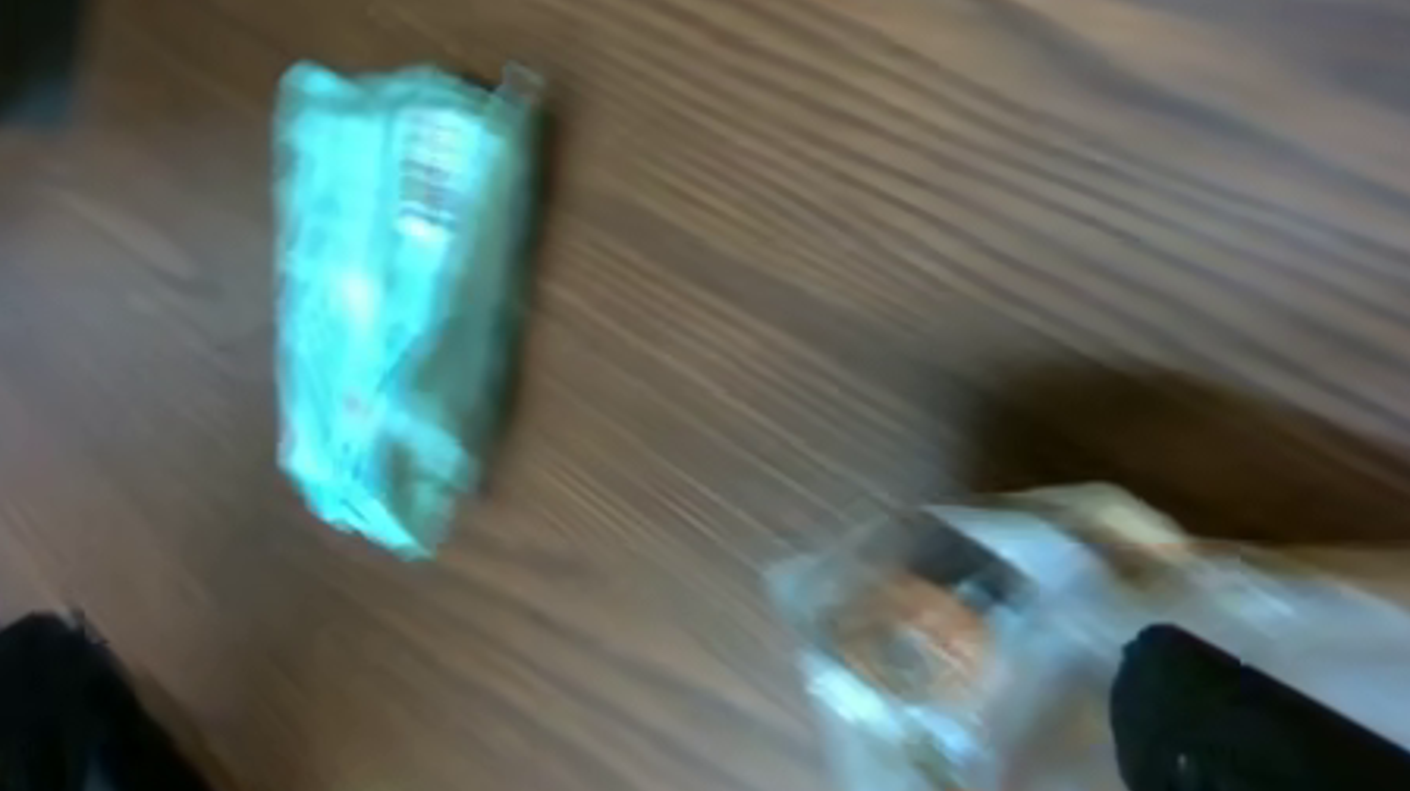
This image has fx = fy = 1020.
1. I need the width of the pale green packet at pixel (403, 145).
Close to 5.8 centimetres.
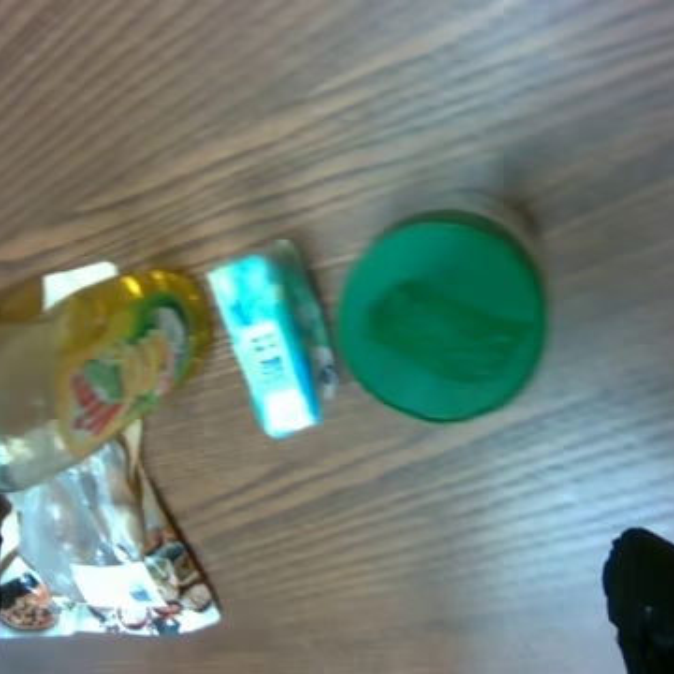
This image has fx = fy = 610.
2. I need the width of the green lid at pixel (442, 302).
Close to 6.5 centimetres.
